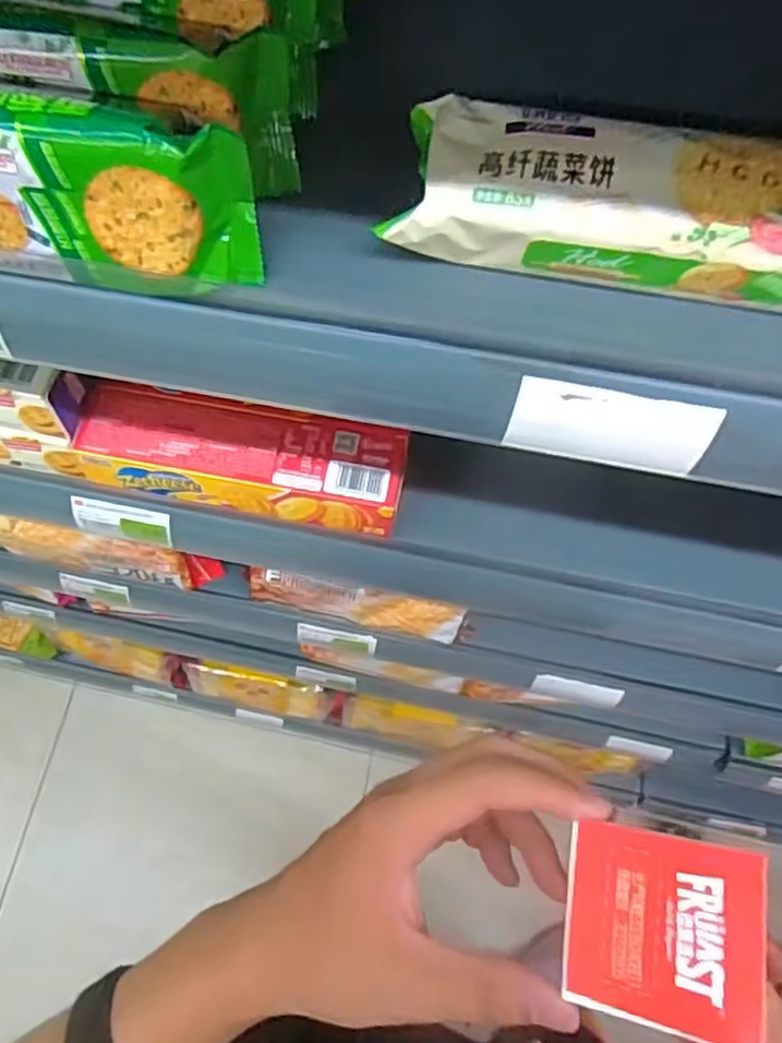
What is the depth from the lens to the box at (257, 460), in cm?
52.0
